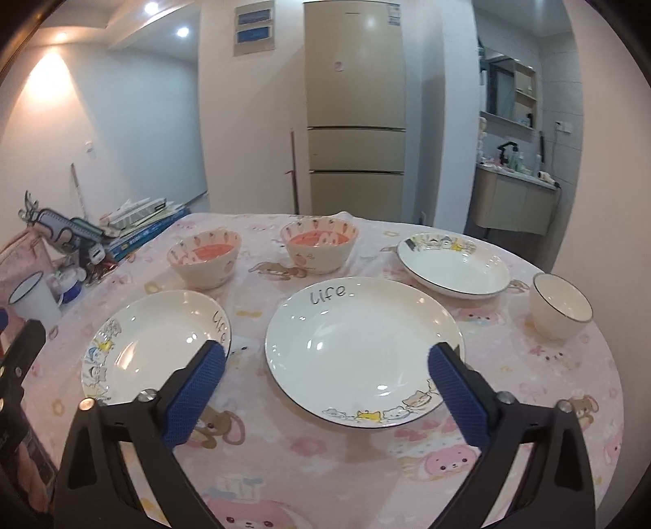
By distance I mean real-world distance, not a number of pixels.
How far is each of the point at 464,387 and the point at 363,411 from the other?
0.463 feet

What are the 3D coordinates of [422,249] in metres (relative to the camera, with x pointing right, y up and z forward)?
(0.183, 0.042, 0.441)

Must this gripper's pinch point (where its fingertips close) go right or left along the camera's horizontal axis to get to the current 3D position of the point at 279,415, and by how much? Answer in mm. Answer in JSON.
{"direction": "left", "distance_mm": 41}

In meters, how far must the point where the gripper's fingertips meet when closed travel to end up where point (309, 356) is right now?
0.128

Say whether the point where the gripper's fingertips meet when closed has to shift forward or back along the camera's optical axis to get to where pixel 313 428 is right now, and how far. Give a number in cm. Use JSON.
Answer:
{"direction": "forward", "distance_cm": 5.5}

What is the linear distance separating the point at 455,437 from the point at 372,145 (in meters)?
1.315

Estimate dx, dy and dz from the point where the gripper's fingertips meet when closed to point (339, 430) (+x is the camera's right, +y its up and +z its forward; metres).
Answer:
(0.012, -0.099, 0.053)

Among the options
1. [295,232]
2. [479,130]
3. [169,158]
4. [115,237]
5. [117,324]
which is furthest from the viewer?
[169,158]

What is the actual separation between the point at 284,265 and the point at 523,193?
1751 mm

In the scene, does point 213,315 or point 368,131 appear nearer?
point 213,315

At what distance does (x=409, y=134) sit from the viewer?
5.140 feet

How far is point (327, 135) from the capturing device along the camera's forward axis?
1.174 meters

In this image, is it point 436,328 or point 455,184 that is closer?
point 436,328

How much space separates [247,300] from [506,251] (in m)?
0.549

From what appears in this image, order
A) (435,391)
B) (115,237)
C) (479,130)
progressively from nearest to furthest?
(435,391) → (115,237) → (479,130)

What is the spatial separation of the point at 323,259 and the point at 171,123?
3.581m

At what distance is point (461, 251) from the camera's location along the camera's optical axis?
1.419 ft

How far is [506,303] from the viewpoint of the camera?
0.313 m

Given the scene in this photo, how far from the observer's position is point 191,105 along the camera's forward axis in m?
2.769

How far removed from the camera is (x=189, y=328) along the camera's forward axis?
28.2cm

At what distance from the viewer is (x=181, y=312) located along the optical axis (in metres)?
0.290

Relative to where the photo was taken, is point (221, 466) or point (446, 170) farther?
point (446, 170)

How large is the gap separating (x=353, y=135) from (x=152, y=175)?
264.1 centimetres

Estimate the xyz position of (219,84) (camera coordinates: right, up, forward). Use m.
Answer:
(-0.800, 1.428, 1.384)

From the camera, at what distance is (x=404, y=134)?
3.724 feet

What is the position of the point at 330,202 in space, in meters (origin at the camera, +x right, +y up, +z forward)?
(0.035, 0.388, 1.375)

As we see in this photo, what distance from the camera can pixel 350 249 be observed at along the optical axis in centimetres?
36.8
